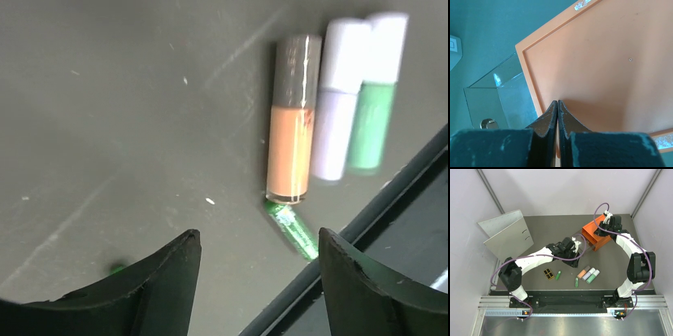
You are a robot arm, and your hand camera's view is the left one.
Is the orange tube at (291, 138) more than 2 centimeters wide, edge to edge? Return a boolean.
True

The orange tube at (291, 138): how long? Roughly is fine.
It's about 12 centimeters long.

